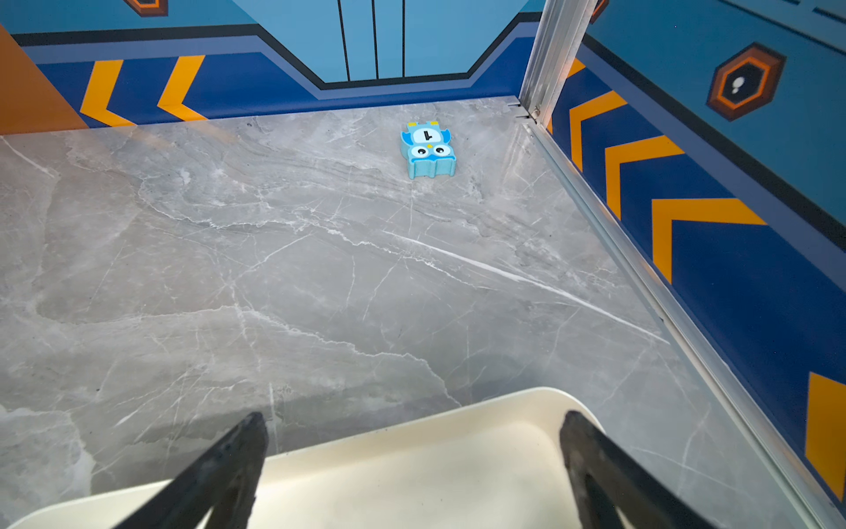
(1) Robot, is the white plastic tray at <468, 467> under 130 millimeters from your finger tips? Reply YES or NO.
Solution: YES
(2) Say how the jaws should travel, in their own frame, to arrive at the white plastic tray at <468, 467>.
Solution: right 30 millimeters, down 85 millimeters and forward 38 millimeters
